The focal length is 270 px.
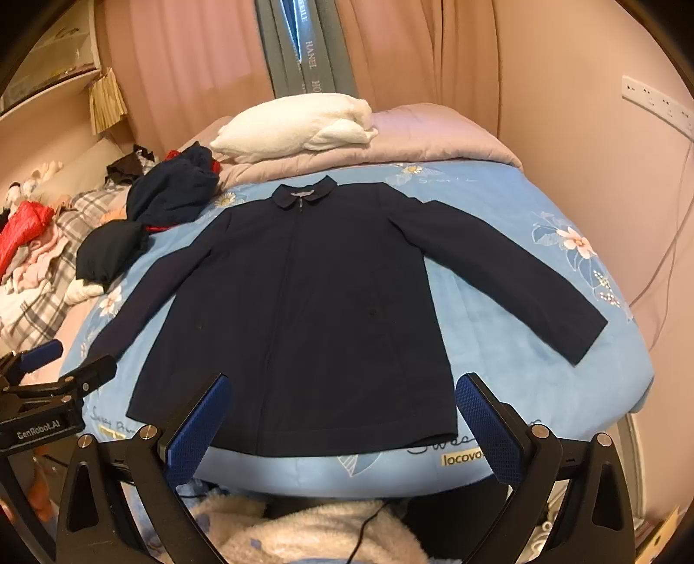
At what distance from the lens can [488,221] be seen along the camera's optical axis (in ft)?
1.678

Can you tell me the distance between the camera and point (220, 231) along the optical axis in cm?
62.5

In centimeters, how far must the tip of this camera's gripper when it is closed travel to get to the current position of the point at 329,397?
20.4

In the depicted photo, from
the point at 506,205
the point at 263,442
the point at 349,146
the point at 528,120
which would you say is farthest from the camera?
the point at 528,120

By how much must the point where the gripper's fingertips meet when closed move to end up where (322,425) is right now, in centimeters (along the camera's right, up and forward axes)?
(-2.8, -11.2, 16.3)

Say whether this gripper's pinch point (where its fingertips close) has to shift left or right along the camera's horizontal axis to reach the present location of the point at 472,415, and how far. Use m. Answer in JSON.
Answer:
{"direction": "right", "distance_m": 0.052}

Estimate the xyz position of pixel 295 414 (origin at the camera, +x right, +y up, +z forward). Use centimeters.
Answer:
(-6.2, -14.1, 30.4)

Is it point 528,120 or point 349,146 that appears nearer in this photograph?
point 349,146

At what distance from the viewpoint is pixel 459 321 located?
36.5 centimetres

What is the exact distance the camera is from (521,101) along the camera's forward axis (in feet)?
2.926

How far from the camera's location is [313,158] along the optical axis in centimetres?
78.5

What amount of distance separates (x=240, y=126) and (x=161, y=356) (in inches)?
31.44

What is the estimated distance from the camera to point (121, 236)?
0.597 metres

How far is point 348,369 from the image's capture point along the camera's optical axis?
13.19 inches

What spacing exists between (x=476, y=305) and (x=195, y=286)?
1.747 ft

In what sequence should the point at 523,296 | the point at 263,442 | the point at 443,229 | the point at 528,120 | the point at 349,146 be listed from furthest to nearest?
the point at 528,120, the point at 349,146, the point at 443,229, the point at 523,296, the point at 263,442

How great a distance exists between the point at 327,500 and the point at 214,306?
38.8cm

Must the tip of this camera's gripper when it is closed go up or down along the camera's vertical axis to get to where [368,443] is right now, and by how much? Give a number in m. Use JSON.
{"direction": "down", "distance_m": 0.125}

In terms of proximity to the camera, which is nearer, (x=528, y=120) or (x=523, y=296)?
(x=523, y=296)

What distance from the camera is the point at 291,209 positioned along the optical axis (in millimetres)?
637

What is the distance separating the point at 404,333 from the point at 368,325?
5.3 cm

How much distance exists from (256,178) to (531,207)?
0.843m

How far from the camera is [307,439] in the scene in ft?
0.928

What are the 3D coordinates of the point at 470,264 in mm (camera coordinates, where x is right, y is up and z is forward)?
(201, 57, 396)

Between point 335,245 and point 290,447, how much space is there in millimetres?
359

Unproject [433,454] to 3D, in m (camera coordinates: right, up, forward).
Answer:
(0.101, -0.177, 0.260)

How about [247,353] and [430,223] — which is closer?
[247,353]
